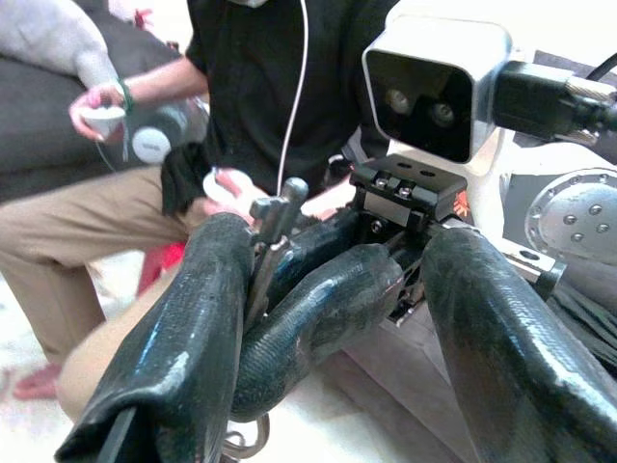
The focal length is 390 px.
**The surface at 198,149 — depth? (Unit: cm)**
73.6 centimeters

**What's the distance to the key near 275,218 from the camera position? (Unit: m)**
0.096 meters

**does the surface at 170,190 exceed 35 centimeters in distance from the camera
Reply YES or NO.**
YES

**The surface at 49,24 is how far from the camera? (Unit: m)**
0.886 meters

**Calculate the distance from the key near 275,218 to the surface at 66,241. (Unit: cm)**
69.8 centimeters

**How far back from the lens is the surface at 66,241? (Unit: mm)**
662 millimeters

